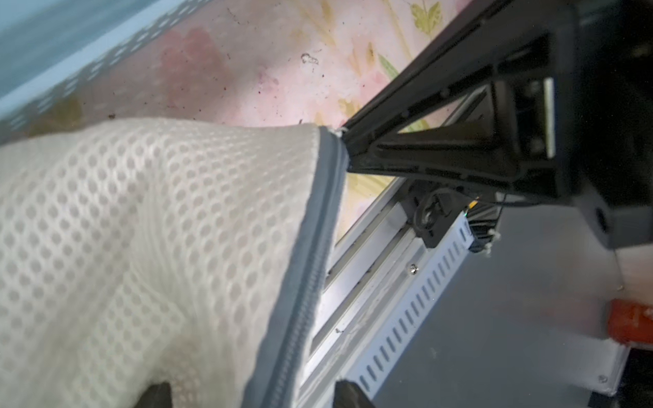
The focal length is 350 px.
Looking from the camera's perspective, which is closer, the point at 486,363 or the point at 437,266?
the point at 437,266

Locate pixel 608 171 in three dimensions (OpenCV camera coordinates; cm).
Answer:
(8.3, -0.9, 12.7)

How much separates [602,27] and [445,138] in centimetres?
6.2

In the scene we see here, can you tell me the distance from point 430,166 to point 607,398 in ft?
2.31

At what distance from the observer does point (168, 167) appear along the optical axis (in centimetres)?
8.7

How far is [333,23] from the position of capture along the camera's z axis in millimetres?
315

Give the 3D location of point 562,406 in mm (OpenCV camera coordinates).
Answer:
(331, 277, 592)

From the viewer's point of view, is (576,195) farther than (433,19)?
No

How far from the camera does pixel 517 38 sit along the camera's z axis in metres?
0.11

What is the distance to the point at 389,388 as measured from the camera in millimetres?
351

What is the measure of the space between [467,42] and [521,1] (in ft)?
0.05

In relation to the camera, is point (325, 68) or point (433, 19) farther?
point (433, 19)

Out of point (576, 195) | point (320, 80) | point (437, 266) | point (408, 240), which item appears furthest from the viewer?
point (437, 266)

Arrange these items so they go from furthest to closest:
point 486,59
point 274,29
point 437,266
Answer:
1. point 437,266
2. point 274,29
3. point 486,59

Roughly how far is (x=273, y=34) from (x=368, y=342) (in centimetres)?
26.4

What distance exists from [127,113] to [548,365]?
62.0 cm

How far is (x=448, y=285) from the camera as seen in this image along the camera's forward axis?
0.41 meters

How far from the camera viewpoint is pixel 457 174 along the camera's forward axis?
0.15 m

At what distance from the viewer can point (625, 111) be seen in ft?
0.38

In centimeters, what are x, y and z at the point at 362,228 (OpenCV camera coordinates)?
(3.0, 2.1, 33.6)

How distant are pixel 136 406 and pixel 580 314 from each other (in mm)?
715

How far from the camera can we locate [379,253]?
0.35 metres

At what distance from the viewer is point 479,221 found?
0.46 m
